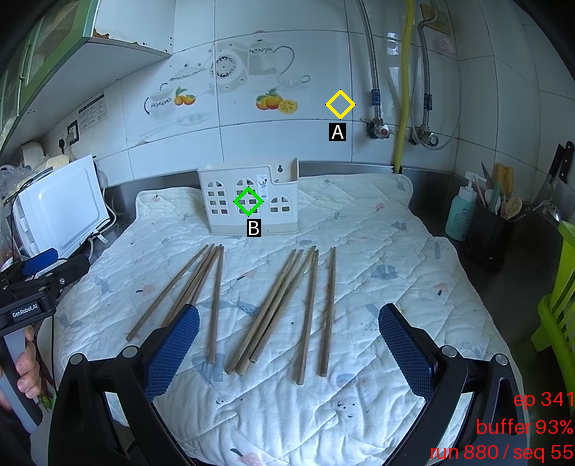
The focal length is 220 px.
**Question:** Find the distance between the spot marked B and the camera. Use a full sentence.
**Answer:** Seen from the camera, the spot marked B lies at a depth of 16.1 inches.

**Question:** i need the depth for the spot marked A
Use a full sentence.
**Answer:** From where the picture was taken, the spot marked A is about 17.4 inches away.

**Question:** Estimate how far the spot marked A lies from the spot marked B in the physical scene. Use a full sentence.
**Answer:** Between the spot marked B and the spot marked A, the distance is 12.8 inches.

